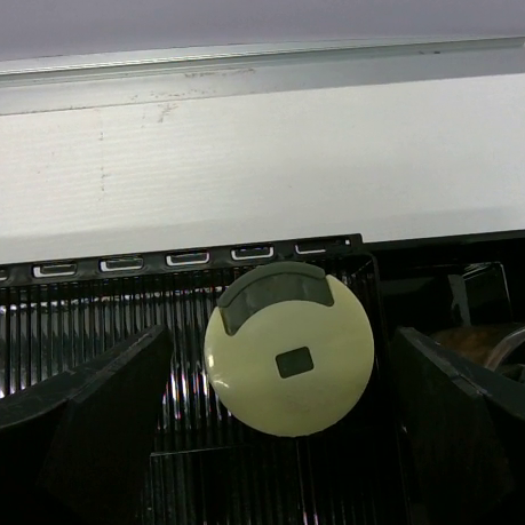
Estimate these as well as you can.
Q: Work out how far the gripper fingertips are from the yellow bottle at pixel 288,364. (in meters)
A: 0.03
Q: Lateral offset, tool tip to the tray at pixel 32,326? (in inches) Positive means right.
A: -5
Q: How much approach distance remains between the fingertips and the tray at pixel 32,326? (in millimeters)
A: 40
